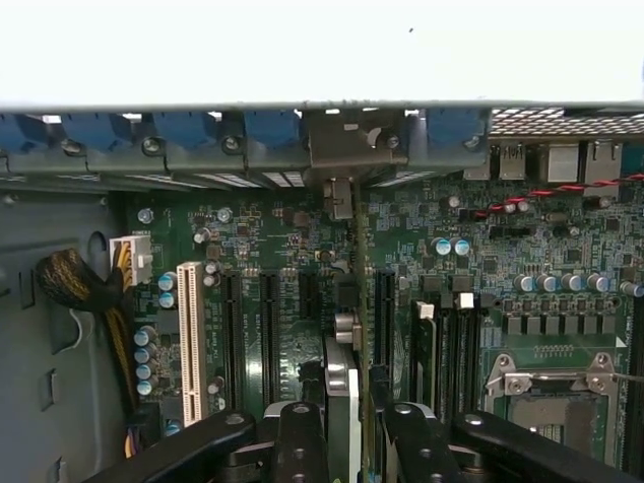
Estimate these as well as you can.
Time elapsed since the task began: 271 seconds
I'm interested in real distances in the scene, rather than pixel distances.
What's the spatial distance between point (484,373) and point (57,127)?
0.223m

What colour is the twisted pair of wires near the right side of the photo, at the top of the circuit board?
Red and black

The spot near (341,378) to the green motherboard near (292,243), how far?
0.091m

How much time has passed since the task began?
271 seconds have passed since the task began.

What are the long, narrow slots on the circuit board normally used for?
Holding expansion cards or memory modules

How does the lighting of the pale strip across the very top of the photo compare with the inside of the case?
The strip at the top is very bright and washed out, while the inside of the case is darker.

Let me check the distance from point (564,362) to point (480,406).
0.053m

